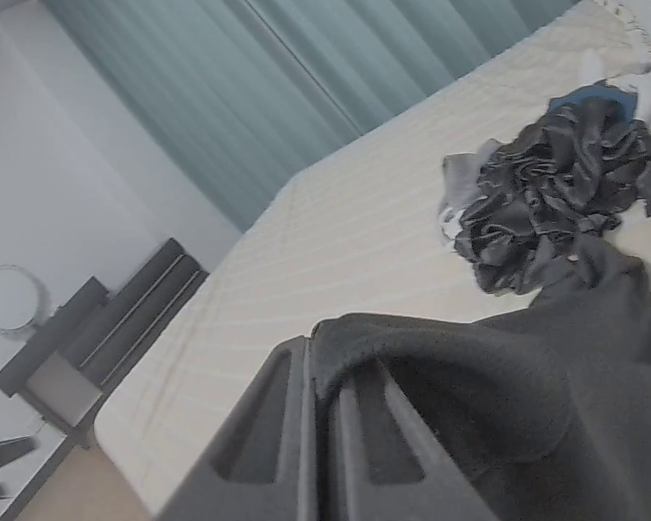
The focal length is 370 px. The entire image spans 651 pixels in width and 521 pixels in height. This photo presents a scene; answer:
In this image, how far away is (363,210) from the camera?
0.97 meters

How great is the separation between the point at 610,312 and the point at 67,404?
3077mm

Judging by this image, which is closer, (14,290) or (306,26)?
(306,26)

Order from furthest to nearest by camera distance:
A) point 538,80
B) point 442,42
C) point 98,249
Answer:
point 98,249 → point 442,42 → point 538,80

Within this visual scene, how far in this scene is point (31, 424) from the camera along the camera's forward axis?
2.20 metres

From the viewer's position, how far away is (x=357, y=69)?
1629mm

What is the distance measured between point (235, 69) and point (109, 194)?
5.523 feet

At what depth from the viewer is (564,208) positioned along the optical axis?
1.301ft

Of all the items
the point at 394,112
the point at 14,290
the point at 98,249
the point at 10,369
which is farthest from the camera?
the point at 98,249

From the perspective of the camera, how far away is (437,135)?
0.97 m

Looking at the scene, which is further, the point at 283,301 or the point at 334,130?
the point at 334,130

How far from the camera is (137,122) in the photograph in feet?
8.78

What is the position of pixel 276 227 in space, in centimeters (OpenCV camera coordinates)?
(-18.7, -12.3, 142.8)

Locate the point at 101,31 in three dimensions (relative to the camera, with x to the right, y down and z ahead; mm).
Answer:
(-1701, -1601, 2108)

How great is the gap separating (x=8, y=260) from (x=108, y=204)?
920 millimetres

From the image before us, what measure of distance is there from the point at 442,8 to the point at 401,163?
2.707 feet

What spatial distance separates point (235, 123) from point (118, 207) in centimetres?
138.6

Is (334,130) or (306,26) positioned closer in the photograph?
(306,26)

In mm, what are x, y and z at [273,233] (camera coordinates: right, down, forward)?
(-196, -98, 1396)

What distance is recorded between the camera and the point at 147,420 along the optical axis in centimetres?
90.9

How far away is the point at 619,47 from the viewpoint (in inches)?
20.84

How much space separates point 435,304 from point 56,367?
2787 millimetres

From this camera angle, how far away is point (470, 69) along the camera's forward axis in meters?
1.41
